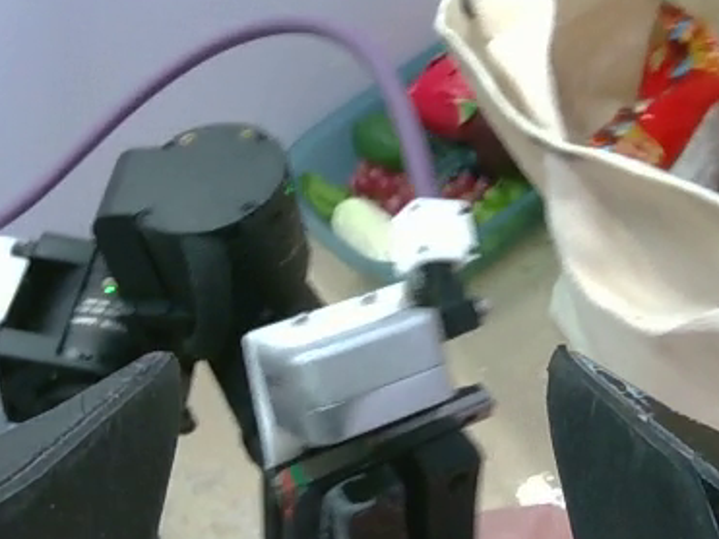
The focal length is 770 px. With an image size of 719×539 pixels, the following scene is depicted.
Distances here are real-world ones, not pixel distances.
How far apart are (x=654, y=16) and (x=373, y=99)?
0.330m

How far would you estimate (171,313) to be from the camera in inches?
11.22

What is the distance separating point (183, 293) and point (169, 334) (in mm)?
30

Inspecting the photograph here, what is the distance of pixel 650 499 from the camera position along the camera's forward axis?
3.72 inches

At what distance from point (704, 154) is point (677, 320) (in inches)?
7.68

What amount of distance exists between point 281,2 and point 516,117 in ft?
1.469

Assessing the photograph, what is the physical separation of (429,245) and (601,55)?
369 millimetres

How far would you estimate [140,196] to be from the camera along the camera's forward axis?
0.844 feet

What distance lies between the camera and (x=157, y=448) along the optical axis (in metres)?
0.133

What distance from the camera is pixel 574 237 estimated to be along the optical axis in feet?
1.036

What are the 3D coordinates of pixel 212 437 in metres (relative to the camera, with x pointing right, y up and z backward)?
(-0.128, -0.145, -0.662)

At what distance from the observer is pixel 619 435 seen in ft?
0.349

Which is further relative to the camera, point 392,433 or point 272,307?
point 272,307

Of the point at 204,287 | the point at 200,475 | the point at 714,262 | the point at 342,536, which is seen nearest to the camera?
the point at 342,536

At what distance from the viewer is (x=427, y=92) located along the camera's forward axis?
0.746 meters

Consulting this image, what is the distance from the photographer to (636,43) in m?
0.517

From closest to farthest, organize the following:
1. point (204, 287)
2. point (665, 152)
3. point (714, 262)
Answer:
point (204, 287) → point (714, 262) → point (665, 152)

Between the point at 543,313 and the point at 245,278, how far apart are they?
16.23 inches

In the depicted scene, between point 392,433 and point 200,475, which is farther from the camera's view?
point 200,475

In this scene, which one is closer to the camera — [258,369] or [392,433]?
[258,369]

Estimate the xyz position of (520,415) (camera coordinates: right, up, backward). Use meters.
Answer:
(0.122, -0.111, -0.577)

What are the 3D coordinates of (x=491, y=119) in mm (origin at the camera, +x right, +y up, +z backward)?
(60, 68, -346)

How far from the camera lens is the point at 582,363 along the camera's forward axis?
132mm
